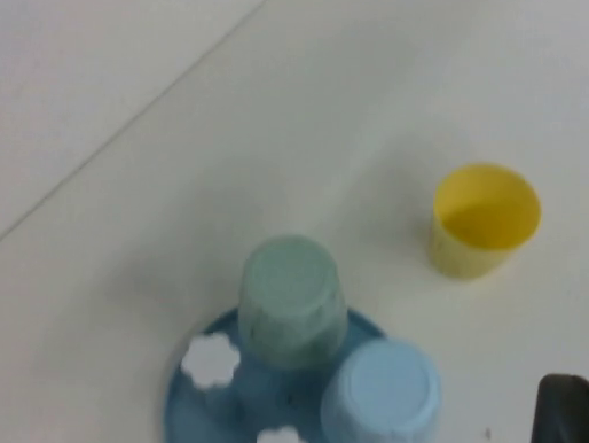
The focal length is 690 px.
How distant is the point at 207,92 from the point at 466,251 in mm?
310

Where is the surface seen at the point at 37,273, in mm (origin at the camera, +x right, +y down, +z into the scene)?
(-213, 44, 586)

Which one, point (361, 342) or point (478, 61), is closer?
point (361, 342)

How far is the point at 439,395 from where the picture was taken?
39.6 cm

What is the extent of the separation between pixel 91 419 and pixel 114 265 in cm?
13.0

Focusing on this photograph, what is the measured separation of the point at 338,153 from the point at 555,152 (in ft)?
0.673

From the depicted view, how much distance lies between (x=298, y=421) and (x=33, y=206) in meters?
0.290

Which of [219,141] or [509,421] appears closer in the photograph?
[509,421]

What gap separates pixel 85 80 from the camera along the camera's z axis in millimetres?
556

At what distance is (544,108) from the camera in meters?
0.679

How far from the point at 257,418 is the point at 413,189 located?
0.251m

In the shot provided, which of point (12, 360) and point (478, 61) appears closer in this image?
point (12, 360)

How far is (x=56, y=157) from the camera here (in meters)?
0.583

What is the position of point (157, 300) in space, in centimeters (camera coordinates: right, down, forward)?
(-11.3, 6.5, 57.5)

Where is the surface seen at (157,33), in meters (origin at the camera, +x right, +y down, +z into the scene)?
(-0.115, -0.157, 0.597)

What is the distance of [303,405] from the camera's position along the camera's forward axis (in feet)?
1.713

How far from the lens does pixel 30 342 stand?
21.86 inches

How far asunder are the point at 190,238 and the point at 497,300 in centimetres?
26.8

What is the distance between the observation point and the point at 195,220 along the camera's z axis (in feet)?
2.013

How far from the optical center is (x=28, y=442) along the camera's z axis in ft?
1.694

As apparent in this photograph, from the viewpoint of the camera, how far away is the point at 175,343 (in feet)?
1.823
